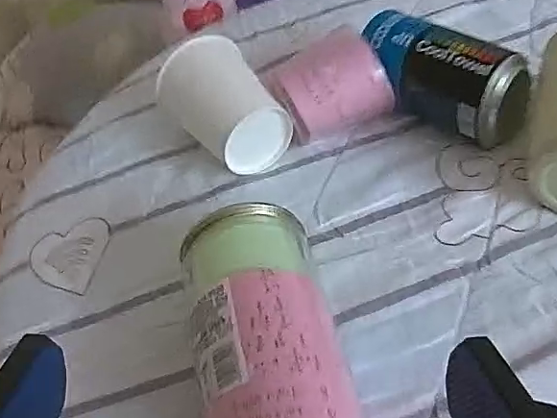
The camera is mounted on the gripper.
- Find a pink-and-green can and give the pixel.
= 272,345
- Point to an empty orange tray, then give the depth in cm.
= Not in view
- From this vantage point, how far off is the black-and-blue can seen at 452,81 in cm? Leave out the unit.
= 34.6
